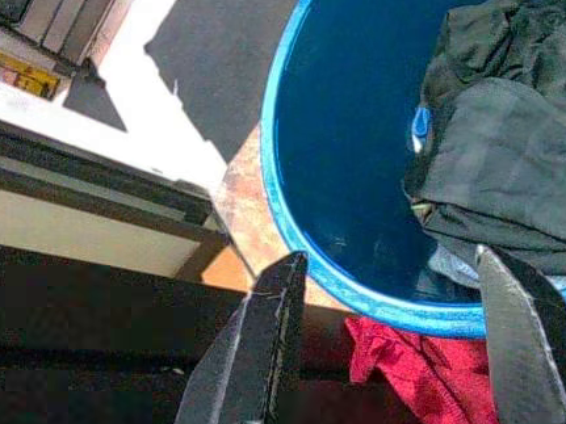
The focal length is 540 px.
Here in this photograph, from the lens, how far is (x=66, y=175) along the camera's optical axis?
1.056 meters

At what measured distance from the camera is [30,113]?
112.0 cm

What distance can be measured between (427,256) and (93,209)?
2.546 feet

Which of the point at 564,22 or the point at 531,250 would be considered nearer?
the point at 531,250

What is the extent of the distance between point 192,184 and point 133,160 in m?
0.138

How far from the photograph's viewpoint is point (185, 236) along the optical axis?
1.147 meters

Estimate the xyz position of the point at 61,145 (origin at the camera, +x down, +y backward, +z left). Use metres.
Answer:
(-0.129, -1.065, 0.421)

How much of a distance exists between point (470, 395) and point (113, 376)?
0.278 meters

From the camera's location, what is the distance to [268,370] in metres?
0.075

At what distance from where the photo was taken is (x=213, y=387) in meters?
0.074

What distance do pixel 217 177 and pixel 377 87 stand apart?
88.1 cm

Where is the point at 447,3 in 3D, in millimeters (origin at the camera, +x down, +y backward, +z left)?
(-162, -405, -128)

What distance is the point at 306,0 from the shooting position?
0.372 meters

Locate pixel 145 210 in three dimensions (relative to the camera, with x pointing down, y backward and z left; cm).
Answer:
(-0.3, -107.3, 26.5)

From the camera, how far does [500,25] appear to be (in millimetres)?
383

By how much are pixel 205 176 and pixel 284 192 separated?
99.2cm

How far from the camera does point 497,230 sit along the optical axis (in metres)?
0.326

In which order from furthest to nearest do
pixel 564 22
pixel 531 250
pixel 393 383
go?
pixel 393 383 → pixel 564 22 → pixel 531 250

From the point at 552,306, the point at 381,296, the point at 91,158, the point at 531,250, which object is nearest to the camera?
the point at 552,306

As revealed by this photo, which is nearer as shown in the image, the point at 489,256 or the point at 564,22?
the point at 489,256

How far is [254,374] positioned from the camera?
74 mm

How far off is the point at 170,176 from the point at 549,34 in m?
0.967

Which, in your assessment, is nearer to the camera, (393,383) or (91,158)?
(393,383)
